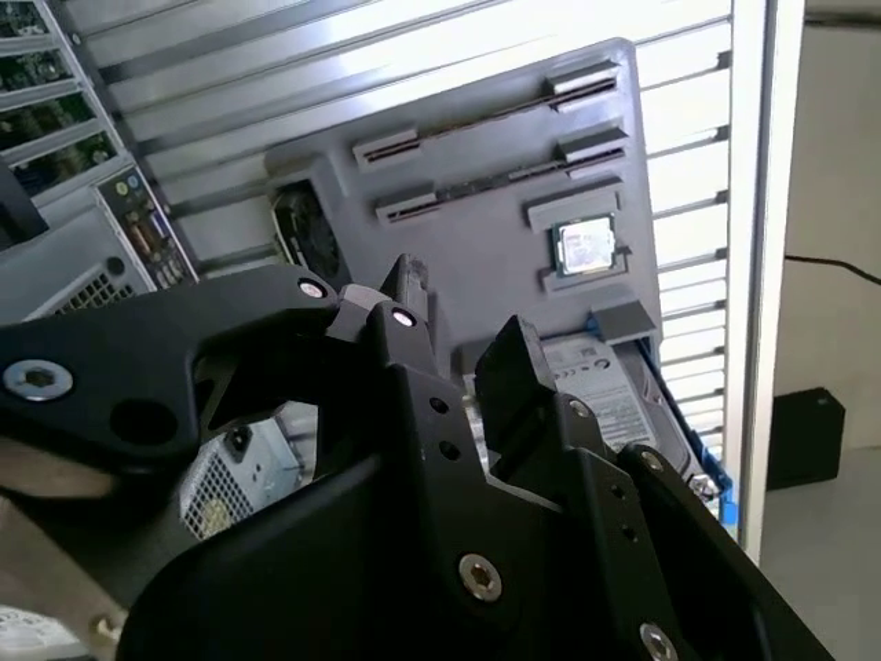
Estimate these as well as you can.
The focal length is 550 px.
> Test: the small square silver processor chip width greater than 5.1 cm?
no
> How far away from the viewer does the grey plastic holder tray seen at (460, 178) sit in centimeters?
32
